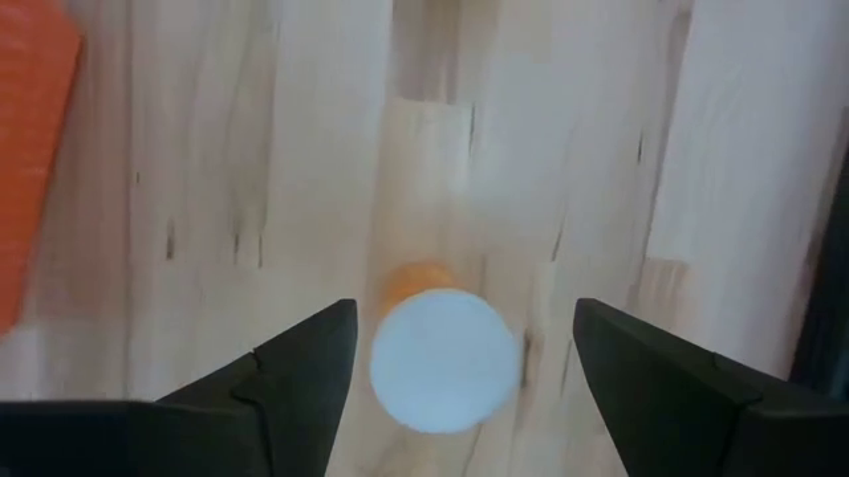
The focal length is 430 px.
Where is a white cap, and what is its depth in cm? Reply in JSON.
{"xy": [446, 345], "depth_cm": 12.8}
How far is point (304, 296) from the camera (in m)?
0.19
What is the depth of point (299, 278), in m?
0.19
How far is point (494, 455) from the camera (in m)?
0.21
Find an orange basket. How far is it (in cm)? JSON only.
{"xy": [40, 35], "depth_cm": 13.4}
